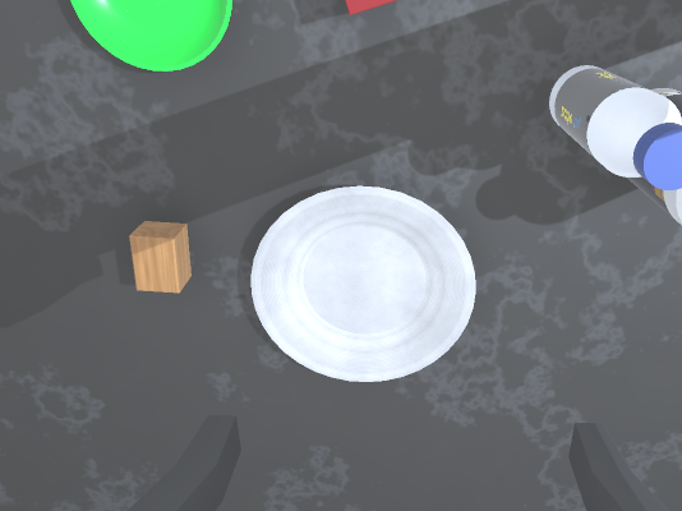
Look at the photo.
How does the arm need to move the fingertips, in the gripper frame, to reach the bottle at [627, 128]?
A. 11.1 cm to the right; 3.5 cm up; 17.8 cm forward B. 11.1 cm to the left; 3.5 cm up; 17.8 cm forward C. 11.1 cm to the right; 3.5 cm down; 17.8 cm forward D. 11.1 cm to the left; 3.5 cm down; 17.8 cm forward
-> A.
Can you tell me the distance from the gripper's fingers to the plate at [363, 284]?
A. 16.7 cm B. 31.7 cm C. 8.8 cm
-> B.
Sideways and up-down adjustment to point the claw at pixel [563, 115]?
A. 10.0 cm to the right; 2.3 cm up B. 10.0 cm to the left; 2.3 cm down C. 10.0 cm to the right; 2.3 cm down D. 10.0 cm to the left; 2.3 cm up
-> A.
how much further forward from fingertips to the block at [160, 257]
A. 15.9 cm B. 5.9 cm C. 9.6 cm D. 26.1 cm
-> D.
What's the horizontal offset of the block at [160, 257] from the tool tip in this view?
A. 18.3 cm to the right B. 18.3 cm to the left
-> B.
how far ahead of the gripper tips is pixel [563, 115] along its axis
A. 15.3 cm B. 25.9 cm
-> B.
